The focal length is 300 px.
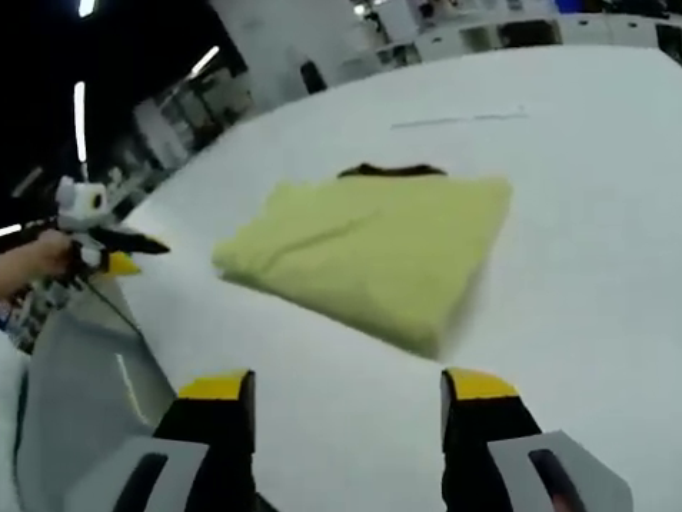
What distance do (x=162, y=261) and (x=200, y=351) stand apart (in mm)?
389

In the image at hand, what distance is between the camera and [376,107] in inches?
28.10

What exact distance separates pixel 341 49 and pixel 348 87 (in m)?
1.995

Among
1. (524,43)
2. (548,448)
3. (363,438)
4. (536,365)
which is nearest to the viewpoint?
(548,448)

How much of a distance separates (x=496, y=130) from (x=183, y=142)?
17.925ft

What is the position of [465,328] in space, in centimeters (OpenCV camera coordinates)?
(9.1, 5.4, 20.8)

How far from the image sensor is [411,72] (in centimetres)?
92.0

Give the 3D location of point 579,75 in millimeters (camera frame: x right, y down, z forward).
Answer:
(512, -380, 410)

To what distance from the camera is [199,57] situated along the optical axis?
10.927 ft

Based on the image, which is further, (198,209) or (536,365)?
(198,209)

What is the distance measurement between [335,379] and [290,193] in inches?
12.54

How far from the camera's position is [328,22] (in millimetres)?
2480

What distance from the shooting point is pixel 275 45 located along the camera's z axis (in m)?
2.574

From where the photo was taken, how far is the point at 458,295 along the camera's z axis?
0.210 meters

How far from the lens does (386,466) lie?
0.521 ft

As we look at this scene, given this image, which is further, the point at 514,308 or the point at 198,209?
the point at 198,209

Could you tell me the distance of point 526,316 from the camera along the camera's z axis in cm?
18.8
